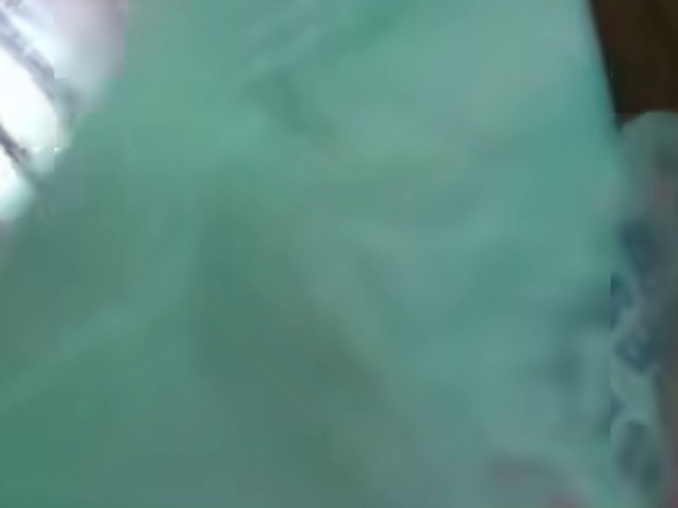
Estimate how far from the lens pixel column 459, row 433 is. Around 99 millimeters.
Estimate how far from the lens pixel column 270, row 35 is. Around 75 millimeters.
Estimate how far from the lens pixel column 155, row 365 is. Around 92 millimeters.
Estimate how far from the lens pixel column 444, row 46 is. Around 76 millimeters.
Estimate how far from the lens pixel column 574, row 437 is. Around 104 millimeters.
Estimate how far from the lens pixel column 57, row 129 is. Around 82 millimeters.
